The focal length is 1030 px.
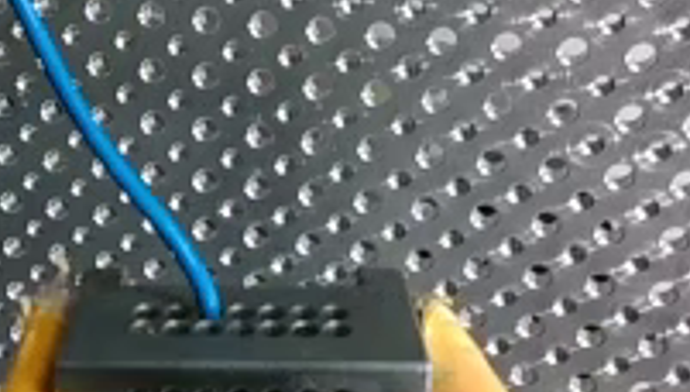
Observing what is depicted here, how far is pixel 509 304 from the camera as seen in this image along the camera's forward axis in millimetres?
375

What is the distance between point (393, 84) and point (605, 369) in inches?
4.99

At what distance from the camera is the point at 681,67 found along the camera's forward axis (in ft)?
1.090

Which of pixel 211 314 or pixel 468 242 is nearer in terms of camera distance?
pixel 211 314

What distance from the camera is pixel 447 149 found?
35.5 cm

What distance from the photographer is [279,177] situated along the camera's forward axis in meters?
0.369

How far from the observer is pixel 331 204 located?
370 mm

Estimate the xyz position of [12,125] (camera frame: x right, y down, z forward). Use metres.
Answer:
(-0.126, -0.027, 0.380)

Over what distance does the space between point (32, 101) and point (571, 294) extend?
0.673 ft

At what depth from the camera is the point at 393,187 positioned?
36.4 centimetres

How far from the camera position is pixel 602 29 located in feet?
1.088

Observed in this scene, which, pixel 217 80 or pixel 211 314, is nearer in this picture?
pixel 211 314

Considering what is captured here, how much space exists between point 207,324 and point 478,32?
237 millimetres

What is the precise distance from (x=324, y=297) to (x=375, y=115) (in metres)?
0.233

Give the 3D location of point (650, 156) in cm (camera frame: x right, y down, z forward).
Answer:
(9.7, -1.3, 34.5)

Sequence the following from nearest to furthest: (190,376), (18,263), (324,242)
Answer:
(190,376) → (324,242) → (18,263)

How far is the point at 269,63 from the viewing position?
1.159 feet
